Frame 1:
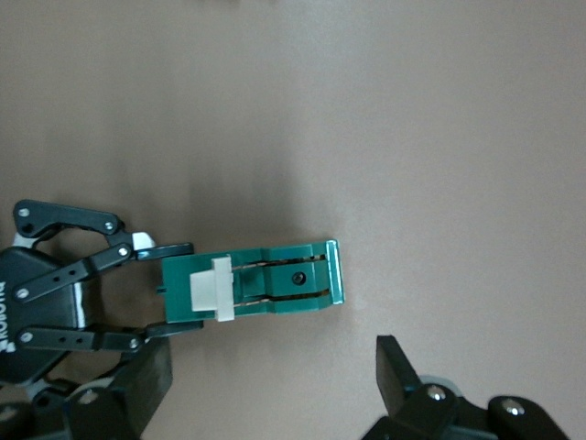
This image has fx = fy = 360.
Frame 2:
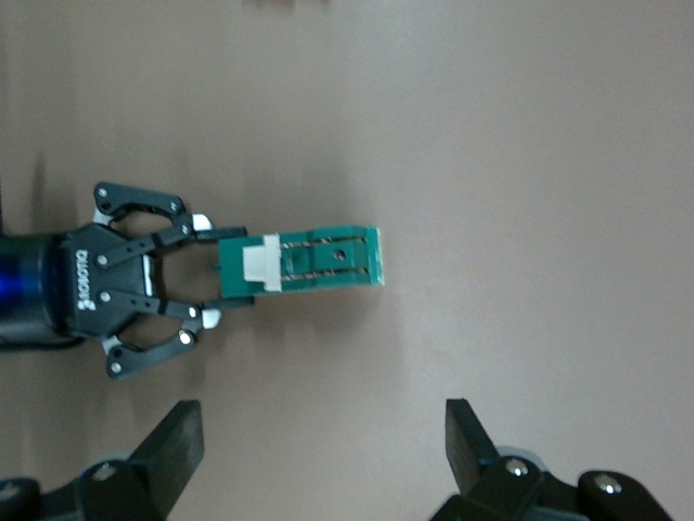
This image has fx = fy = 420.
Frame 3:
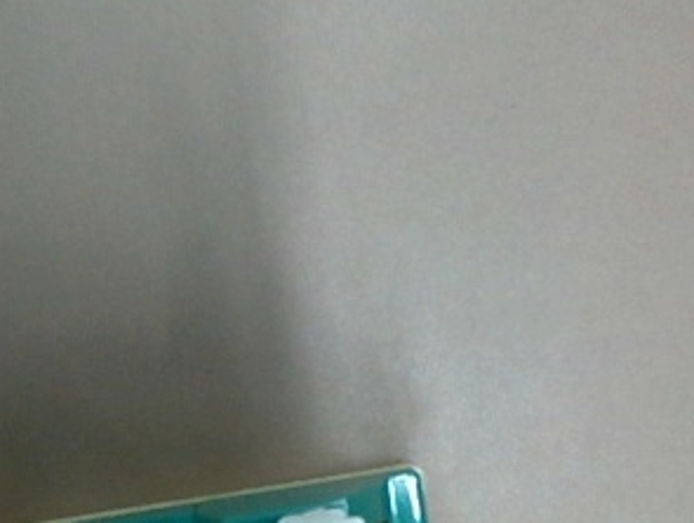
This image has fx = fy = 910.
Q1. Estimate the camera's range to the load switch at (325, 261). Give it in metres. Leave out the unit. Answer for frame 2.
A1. 0.288

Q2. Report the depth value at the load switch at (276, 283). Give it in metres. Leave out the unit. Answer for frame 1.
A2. 0.216

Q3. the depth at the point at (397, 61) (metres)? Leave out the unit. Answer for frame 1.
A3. 0.271

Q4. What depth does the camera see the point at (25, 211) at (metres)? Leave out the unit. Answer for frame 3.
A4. 0.237

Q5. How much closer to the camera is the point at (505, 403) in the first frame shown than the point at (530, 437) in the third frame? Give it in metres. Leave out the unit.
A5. 0.139

